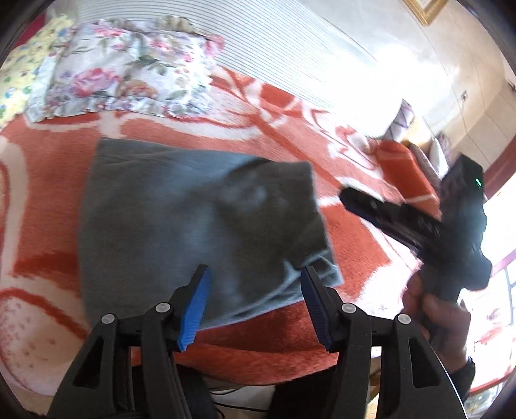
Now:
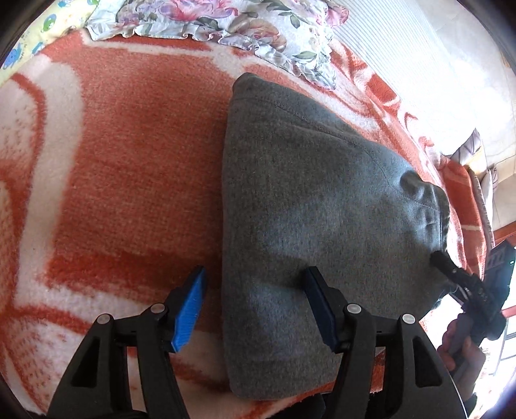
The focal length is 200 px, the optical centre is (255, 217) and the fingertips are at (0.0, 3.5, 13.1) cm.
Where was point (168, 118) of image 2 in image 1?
[69, 178]
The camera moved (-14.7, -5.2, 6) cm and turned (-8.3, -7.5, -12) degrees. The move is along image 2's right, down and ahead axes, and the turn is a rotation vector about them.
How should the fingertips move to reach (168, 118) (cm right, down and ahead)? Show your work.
Match in image 1: (69, 178)
Lens distortion: too large to triangulate
Depth by eye ≈ 14.2 cm
Right of the camera ≈ -7.4 cm
Down from the camera ≈ -8.4 cm
From the fingertips = (right, down, depth) - fingertips = (-7.4, -8.4, 14.2) - (0.0, 3.5, 13.1) = (-7.4, -11.9, 1.1) cm
If I closed now, would that point be between the fingertips? no
